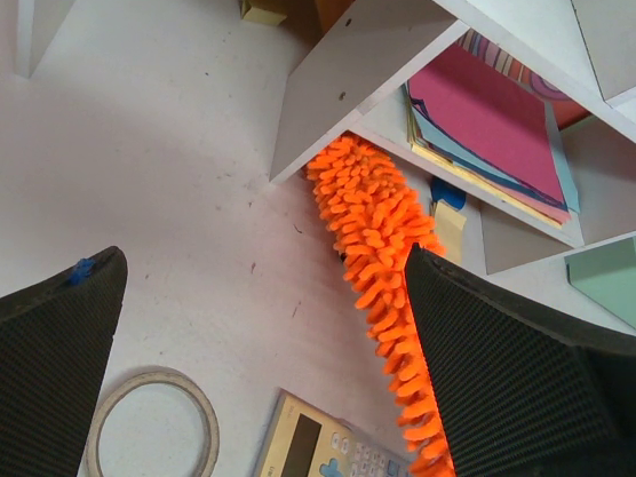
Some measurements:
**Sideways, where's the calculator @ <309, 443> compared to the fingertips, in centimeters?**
3.3 centimeters to the right.

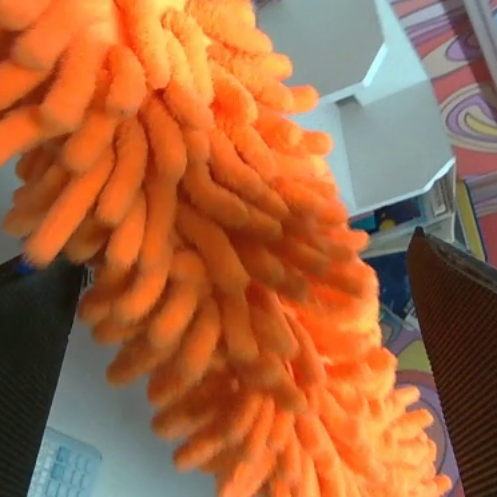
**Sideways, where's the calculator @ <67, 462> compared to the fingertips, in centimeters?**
15.1 centimeters to the left.

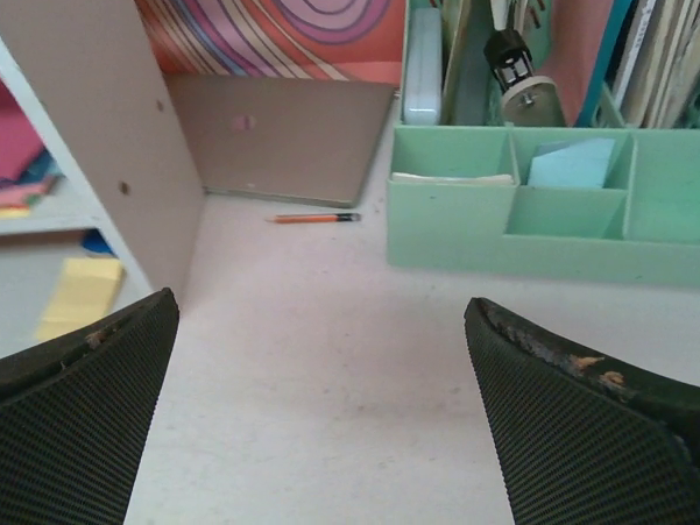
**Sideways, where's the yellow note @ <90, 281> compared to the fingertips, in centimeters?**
19.7 centimeters to the left.

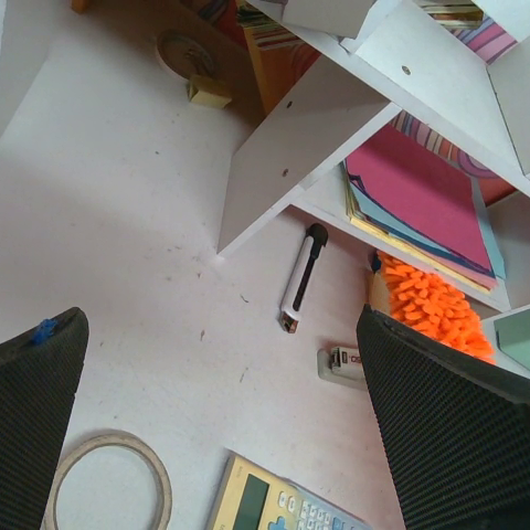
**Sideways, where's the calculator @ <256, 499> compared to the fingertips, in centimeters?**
2.7 centimeters to the right.

